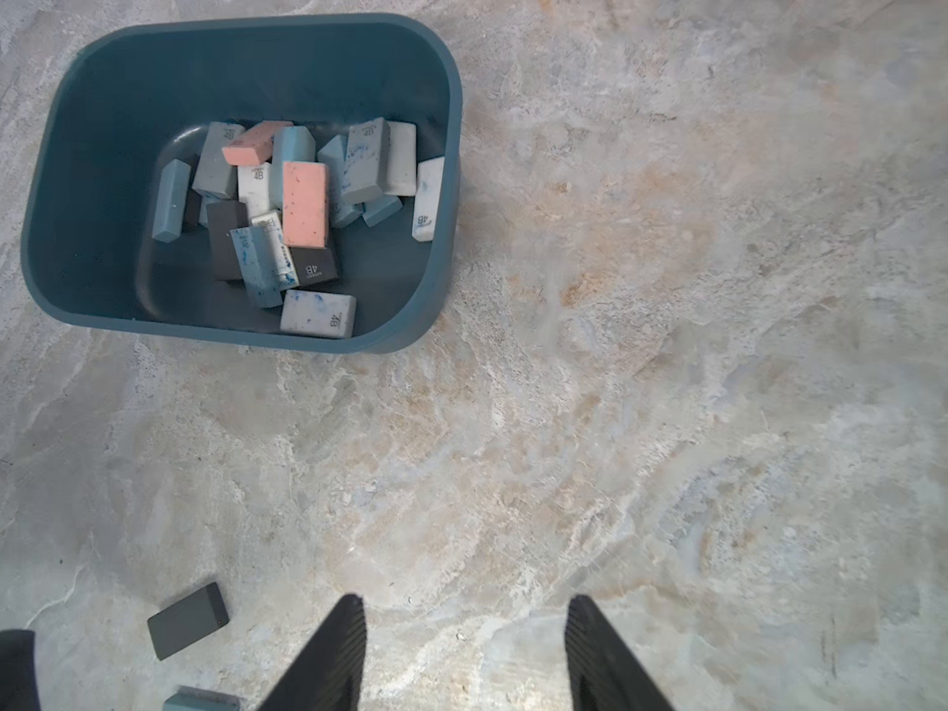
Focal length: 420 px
### Which side of the image centre has room free of the dark grey eraser at (196, 615), left or right? Format: JSON
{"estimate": "right"}

### If you ran np.flipud on the photo, which side would the dark grey eraser at (196, 615) appear on, left or right? Format: JSON
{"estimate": "left"}

### Suppose the image is mirrored across its horizontal midline. Is the dark teal storage box at (321, 72) then right or left of centre? Format: JSON
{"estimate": "left"}

